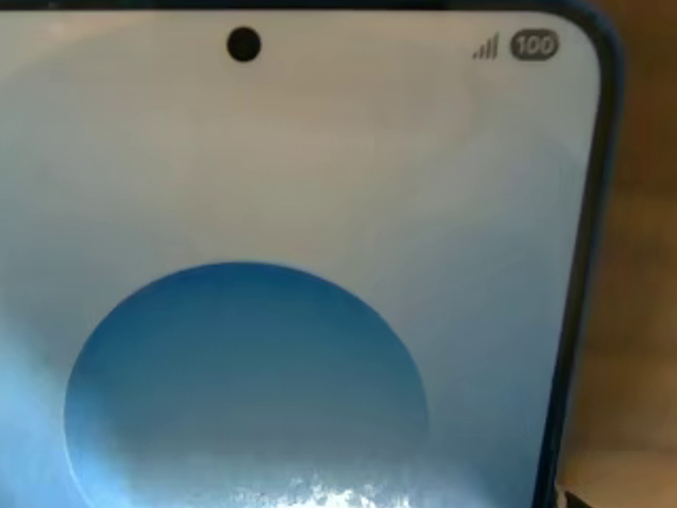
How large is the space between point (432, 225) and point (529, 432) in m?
0.028

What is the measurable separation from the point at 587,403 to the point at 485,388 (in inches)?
0.86

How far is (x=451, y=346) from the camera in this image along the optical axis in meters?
0.076

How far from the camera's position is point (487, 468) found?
0.266ft

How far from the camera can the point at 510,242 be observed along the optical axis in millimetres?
72

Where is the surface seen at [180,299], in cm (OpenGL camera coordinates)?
(-1.7, -0.5, -7.1)

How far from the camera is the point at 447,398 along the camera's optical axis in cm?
7.8

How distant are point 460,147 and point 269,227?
0.020 metres

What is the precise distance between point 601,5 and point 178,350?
58 millimetres

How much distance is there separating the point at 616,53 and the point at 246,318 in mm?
48

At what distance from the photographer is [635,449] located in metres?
0.095

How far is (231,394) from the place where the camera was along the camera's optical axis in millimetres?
75

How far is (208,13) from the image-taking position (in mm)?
63

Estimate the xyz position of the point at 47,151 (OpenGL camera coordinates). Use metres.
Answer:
(-0.029, 0.010, -0.065)

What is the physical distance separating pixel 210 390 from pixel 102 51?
37 millimetres

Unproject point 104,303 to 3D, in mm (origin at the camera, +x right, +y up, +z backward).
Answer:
(-25, -5, -71)

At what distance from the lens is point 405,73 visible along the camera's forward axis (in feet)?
0.216

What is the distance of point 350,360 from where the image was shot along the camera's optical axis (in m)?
0.075
